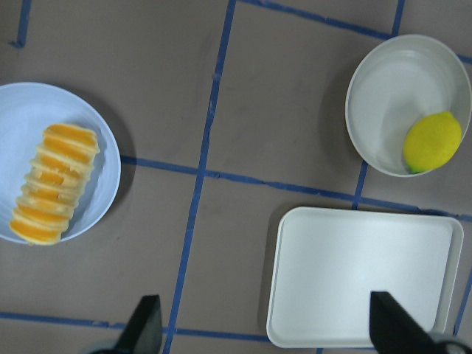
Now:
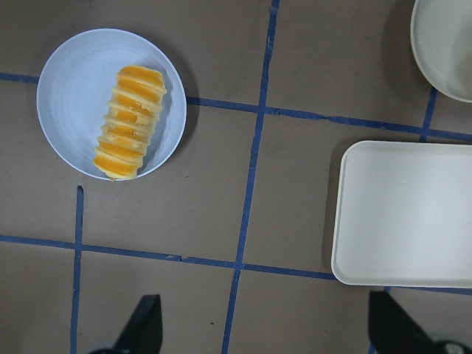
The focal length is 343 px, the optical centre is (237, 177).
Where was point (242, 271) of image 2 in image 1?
[174, 336]
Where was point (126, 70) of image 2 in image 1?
[54, 128]
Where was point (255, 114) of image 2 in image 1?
[194, 176]
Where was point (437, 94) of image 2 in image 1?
[368, 165]
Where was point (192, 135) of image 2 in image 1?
[126, 195]
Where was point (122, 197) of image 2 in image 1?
[44, 259]
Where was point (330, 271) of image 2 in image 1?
[265, 334]
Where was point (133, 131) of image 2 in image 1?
[58, 194]
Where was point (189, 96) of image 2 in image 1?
[124, 156]
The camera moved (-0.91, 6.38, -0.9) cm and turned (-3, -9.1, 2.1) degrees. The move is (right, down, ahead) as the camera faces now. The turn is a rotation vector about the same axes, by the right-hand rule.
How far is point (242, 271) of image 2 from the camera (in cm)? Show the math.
Match in image 1: (174, 336)
Lens distortion: small
With the camera's turn undone = (174, 336) rotated by (3, 9.1, -2.1) degrees = (235, 314)
Disparity in y = 314 - 271 = 43 px
Pixels from centre = 314 - 177 = 137 px
Depth = (focal length × move down - pixels from centre × move ahead) / disparity = (343 × 6.38 - 137 × (-0.9)) / 43 = (2188.34 - (-123.3)) / 43 = 2311.64 / 43 = 53.8 cm
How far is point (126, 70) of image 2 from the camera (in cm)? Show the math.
Match in image 1: (54, 128)
Lens distortion: small
With the camera's turn undone = (54, 128) rotated by (3, 9.1, -2.1) degrees = (116, 119)
Disparity in y = 119 - 70 = 49 px
Pixels from centre = 119 - 177 = -58 px
Depth = (focal length × move down - pixels from centre × move ahead) / disparity = (343 × 6.38 - (-58) × (-0.9)) / 49 = (2188.34 - 52.2) / 49 = 2136.14 / 49 = 43.6 cm
